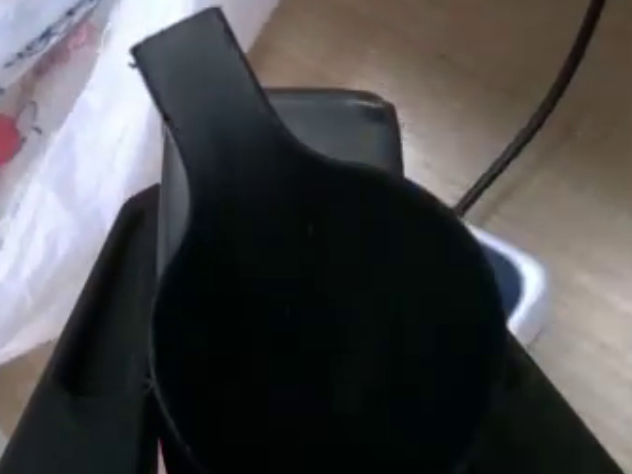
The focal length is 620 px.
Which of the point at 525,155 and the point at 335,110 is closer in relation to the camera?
the point at 335,110

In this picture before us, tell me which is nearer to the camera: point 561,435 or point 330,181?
point 330,181

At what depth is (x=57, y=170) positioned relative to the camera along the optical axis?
23.8cm

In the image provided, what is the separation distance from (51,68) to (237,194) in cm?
35.4

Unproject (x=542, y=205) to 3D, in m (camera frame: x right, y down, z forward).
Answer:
(0.090, -0.013, 0.269)

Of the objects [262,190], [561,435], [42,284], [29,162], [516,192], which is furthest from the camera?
[29,162]

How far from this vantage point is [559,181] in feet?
0.889

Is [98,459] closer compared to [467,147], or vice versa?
[98,459]

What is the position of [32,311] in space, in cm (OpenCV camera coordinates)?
(-11.4, 3.0, 23.3)

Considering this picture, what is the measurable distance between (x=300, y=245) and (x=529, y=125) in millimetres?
239

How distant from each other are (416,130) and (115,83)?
0.450ft

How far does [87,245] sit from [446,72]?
0.182 metres

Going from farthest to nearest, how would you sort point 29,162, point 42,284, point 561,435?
point 29,162, point 42,284, point 561,435

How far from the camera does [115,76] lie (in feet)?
0.812

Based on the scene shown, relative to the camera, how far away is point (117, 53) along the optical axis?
0.823 feet

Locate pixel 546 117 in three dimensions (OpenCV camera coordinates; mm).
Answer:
(95, -51, 279)

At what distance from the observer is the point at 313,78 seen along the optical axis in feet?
1.048

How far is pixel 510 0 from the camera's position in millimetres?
303

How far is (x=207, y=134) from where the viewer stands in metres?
0.062

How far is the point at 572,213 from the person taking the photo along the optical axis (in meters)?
0.266

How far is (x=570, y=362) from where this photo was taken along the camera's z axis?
24.9 centimetres

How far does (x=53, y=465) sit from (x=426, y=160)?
0.240 metres

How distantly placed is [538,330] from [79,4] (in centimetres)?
30.6
